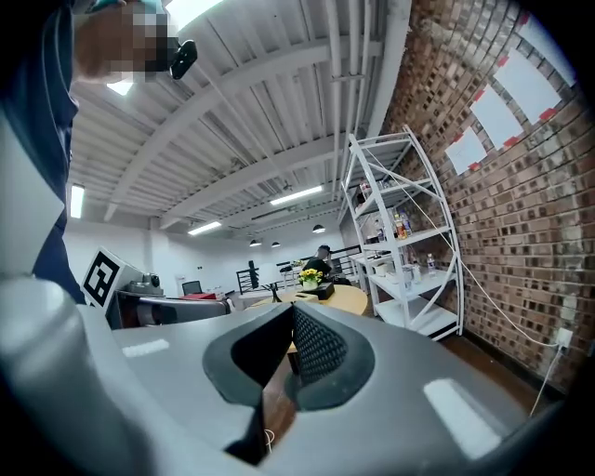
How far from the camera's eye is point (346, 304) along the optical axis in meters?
0.792

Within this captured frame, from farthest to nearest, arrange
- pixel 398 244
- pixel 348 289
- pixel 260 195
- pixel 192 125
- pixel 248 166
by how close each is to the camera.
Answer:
1. pixel 260 195
2. pixel 248 166
3. pixel 192 125
4. pixel 348 289
5. pixel 398 244

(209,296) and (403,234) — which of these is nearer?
(403,234)

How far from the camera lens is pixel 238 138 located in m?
1.790

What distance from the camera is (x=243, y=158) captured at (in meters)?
2.200

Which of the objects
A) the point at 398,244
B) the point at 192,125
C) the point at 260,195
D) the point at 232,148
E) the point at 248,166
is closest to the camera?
the point at 398,244

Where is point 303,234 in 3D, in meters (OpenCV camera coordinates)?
(0.220, -0.048, 5.014)

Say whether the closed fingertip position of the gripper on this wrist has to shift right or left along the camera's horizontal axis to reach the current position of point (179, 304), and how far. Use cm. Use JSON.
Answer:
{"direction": "left", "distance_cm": 11.1}

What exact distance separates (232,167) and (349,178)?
6.903ft

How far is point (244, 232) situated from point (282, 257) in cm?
172.2

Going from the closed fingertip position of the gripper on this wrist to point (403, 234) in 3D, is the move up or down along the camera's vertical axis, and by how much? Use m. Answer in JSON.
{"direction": "up", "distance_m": 0.063}

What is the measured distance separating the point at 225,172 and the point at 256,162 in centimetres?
64.2

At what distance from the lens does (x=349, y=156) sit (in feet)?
7.363

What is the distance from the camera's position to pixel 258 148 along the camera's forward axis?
2112mm

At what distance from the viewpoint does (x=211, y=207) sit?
3522mm

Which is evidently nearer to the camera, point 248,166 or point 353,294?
point 353,294

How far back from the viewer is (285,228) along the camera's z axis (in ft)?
16.783

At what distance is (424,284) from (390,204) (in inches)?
41.98

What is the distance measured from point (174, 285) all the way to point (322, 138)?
5299 mm

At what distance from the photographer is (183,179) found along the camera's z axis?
2.192 m

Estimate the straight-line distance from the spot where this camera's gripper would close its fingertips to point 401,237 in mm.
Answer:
1143

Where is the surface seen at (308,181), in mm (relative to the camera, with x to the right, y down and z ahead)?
(277, -1394, 3474)

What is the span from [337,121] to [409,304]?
2.348 meters

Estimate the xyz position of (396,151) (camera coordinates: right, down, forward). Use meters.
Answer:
(0.951, -0.817, 1.068)

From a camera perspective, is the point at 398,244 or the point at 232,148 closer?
the point at 398,244

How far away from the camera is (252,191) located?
132.65 inches

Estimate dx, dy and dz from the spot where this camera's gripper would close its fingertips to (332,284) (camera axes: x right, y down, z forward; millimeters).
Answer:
(294, 348, 998)
